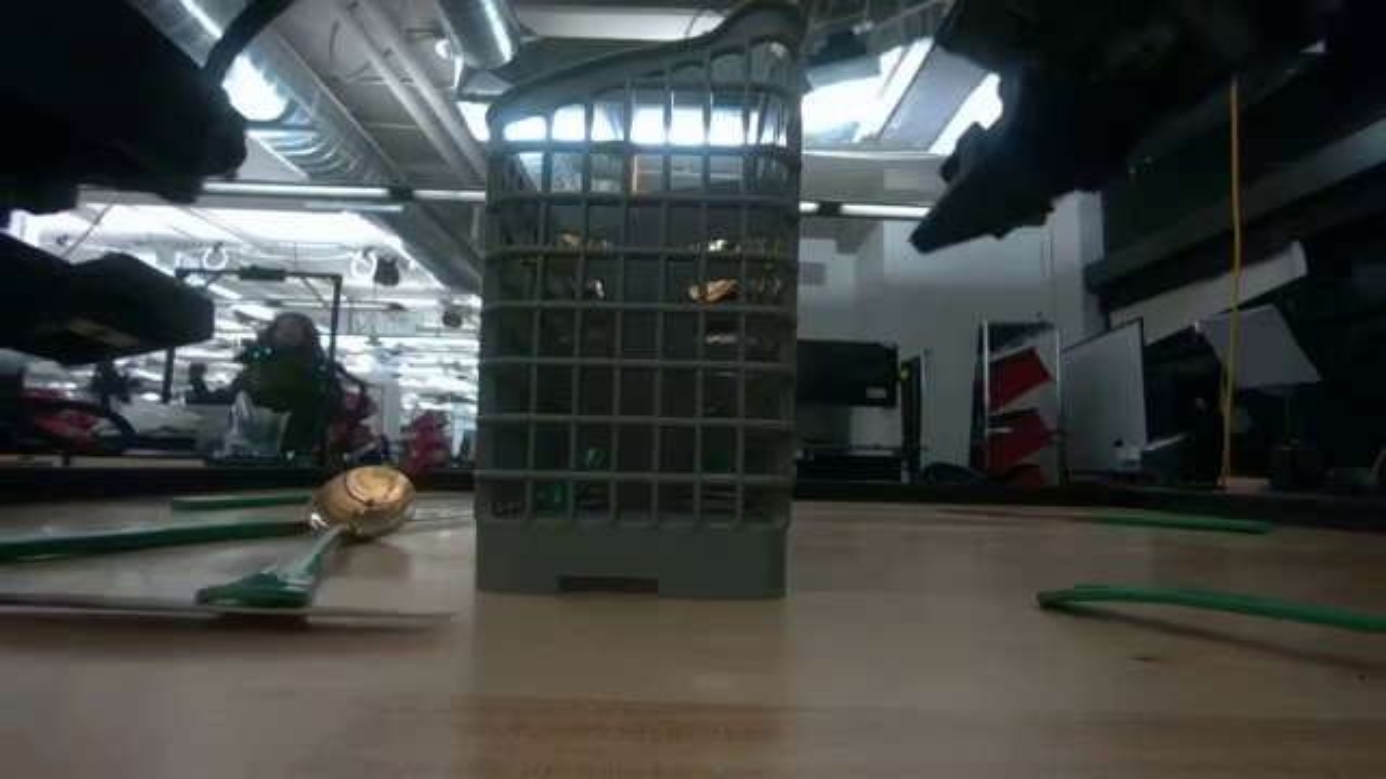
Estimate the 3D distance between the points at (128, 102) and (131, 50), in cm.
1.1
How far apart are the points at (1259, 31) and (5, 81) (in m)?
0.350
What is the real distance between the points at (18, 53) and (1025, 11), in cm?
35.1
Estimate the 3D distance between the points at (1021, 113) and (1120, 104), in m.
0.037
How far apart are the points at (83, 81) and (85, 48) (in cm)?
0.7
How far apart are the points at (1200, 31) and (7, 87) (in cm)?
33.1
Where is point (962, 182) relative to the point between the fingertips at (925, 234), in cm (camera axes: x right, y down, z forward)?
1.1, -1.9, -1.7
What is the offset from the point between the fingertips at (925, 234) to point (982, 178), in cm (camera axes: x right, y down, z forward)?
1.8, -2.0, -1.8
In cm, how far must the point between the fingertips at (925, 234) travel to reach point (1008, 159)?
4.5
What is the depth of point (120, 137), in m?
0.162
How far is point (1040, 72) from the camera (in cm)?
29.2
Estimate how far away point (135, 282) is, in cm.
22.1
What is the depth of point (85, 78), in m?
0.153
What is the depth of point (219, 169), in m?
0.199
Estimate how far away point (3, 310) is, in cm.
18.2
